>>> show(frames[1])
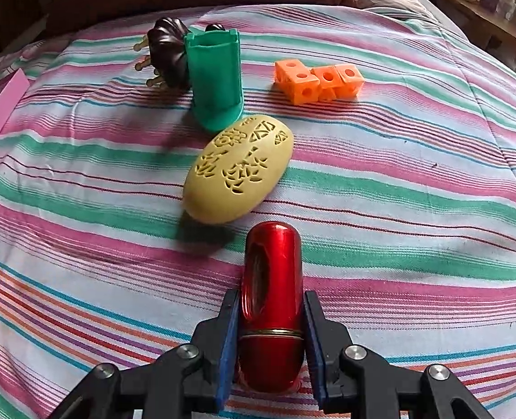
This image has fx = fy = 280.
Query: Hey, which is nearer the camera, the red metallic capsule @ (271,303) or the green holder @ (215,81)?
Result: red metallic capsule
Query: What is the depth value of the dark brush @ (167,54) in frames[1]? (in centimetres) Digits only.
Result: 17
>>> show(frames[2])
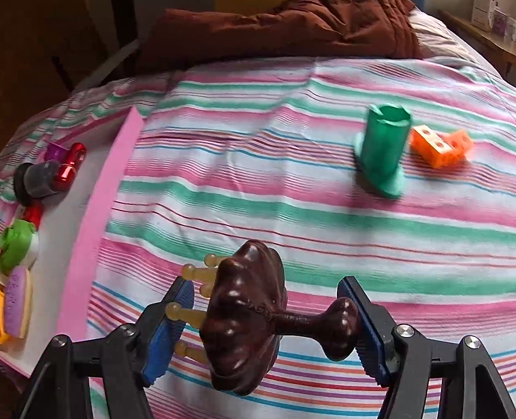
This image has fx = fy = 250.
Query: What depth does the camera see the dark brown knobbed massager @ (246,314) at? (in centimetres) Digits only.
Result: 8
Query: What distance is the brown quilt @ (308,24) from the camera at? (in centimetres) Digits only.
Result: 29
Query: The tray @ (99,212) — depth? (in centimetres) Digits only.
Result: 18
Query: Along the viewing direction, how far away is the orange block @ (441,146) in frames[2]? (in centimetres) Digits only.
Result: 17
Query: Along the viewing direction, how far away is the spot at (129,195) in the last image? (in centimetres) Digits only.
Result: 21
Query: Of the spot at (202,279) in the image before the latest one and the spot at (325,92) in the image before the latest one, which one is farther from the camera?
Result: spot at (325,92) in the image before the latest one
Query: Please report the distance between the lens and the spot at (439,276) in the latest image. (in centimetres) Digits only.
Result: 13
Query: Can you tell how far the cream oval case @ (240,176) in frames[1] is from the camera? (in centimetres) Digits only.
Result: 13
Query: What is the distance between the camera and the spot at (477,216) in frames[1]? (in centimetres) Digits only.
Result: 14
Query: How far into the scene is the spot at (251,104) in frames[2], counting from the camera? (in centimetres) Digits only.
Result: 27
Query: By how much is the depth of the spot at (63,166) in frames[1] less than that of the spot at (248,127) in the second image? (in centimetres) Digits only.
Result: 8
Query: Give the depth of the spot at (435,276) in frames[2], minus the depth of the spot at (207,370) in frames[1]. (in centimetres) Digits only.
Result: 6
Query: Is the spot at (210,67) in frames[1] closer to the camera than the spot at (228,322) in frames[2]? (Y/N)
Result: N
